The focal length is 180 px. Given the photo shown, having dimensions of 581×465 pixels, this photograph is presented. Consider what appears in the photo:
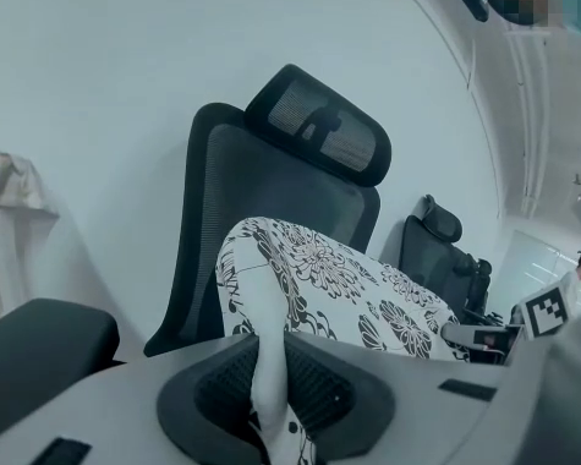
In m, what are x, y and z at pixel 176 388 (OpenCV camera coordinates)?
(-0.039, 0.055, 0.045)

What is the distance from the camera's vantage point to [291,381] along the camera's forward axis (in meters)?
0.09

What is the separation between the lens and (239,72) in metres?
0.25

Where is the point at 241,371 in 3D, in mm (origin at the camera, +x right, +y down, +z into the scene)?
(-22, 68, 75)

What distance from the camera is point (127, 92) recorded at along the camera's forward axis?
182 millimetres

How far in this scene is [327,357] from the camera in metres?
0.07

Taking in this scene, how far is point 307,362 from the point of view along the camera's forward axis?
7.6cm

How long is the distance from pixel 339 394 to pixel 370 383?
0.53 inches

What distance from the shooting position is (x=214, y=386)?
0.06 m

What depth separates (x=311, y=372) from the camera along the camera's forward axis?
0.07 metres

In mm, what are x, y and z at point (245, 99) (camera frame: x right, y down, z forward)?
(-66, -212, 254)

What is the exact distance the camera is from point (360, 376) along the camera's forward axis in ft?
0.19

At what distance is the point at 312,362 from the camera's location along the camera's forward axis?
7.4 centimetres
